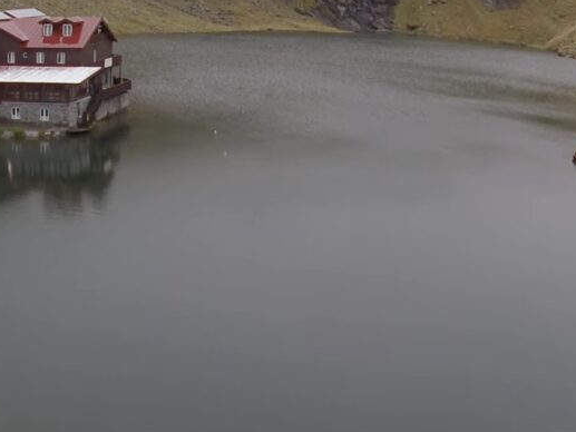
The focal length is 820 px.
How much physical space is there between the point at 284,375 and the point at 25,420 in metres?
11.4

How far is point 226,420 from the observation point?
34154 mm

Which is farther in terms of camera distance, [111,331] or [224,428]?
[111,331]

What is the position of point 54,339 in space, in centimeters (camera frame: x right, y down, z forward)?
(-1143, 602, 4050)

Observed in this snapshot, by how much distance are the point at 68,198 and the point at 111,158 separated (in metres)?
12.2

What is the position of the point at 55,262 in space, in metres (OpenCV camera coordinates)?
(-13.97, 2.78, 49.74)

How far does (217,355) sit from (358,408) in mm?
7691

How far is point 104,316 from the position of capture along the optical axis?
43117 mm

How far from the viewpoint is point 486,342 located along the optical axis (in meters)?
42.2

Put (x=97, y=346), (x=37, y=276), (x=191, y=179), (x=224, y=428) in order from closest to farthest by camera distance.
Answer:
(x=224, y=428) < (x=97, y=346) < (x=37, y=276) < (x=191, y=179)

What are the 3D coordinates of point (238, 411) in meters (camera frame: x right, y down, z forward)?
(-2.06, 8.25, 34.80)

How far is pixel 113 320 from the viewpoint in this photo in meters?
42.8

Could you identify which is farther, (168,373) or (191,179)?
(191,179)

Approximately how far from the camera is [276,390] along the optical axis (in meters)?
36.6

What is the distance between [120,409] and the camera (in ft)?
114

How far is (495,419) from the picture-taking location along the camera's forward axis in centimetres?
3523

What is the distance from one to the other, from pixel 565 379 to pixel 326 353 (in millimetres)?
11467

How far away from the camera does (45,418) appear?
33778 millimetres

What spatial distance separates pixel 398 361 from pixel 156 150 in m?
43.3

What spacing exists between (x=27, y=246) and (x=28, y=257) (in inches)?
83.6

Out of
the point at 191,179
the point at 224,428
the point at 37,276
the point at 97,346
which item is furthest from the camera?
the point at 191,179

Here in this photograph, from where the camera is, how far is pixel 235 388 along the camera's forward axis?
120 ft

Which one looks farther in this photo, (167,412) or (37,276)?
(37,276)
